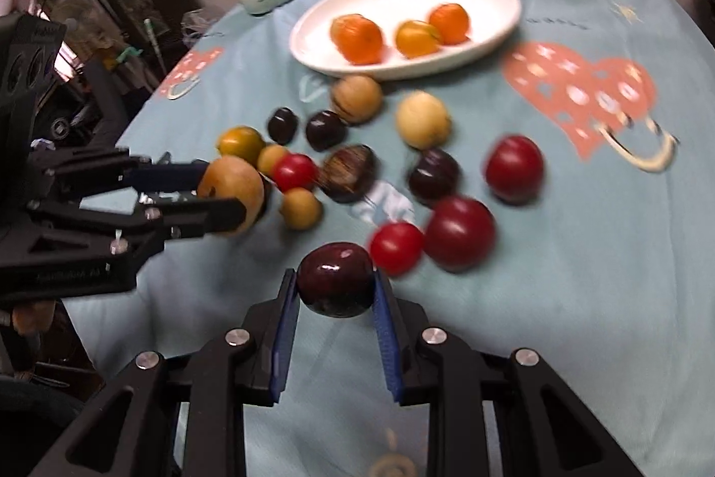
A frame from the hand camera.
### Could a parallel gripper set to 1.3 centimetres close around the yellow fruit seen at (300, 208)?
no

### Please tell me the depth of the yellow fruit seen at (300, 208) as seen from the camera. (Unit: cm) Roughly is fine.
~21 centimetres

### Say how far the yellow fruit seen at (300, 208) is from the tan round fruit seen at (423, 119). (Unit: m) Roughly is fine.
~0.10 metres

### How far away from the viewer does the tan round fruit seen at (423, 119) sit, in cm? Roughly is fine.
~19 centimetres

